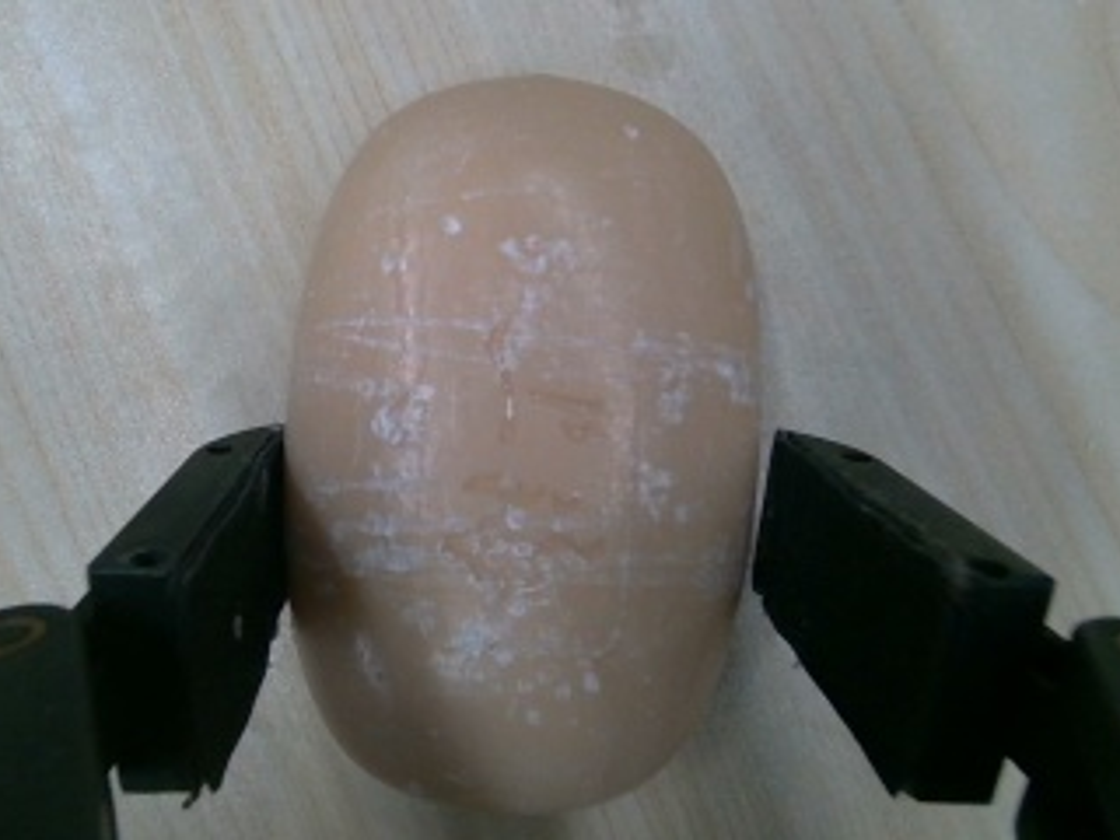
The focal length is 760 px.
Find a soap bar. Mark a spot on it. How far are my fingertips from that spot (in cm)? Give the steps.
Where the fingertips would meet: pixel (510, 463), depth ≈ 11.2 cm
Soap bar: pixel (523, 435), depth ≈ 7.3 cm
Ahead = object depth - fingertip depth = 7.3 - 11.2 = -3.9 cm
Right of the fingertips ≈ -0.2 cm
Down from the fingertips ≈ -0.5 cm
Straight-line distance = √(ahead² + right² + down²) = √((-3.9)² + (-0.2)² + (-0.5)²) = 3.9 cm
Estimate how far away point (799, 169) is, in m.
0.109
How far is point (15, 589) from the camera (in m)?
0.113
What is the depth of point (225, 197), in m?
0.110
